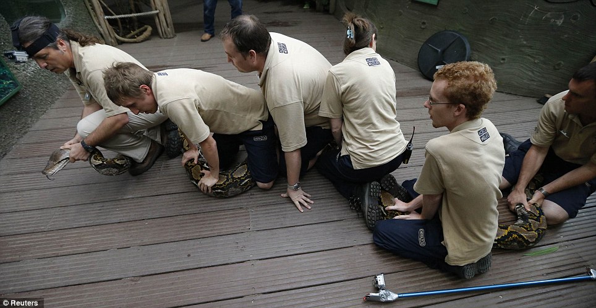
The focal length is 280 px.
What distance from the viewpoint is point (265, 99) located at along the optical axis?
2.26 metres

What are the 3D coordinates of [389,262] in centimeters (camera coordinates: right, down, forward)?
(62, 73, 190)

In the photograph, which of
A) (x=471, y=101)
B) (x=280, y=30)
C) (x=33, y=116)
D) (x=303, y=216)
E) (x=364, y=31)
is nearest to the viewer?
(x=471, y=101)

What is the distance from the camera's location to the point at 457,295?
1.74m

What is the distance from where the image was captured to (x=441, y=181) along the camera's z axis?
1557mm

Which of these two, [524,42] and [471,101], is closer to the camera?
[471,101]

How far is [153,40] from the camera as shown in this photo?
5145mm

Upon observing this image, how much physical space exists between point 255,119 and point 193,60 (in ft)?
9.19

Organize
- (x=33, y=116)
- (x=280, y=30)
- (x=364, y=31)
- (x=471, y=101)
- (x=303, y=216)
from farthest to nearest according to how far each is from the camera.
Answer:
(x=280, y=30), (x=33, y=116), (x=303, y=216), (x=364, y=31), (x=471, y=101)

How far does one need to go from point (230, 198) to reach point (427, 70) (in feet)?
11.0

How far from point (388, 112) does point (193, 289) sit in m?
1.76

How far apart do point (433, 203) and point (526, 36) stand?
306 cm

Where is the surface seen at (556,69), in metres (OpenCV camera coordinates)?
(3.10, -1.01, 3.38)

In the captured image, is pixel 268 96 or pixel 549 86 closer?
pixel 268 96

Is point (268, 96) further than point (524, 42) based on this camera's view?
No

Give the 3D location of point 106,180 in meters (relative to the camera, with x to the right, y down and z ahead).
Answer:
(-1.72, 0.24, 2.52)

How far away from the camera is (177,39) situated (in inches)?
205

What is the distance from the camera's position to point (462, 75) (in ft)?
4.52

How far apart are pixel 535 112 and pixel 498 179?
2670 millimetres

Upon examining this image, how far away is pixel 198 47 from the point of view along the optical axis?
4.89m

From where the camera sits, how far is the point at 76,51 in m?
2.08

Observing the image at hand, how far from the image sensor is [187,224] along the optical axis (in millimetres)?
2156

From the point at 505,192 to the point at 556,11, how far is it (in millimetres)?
2362
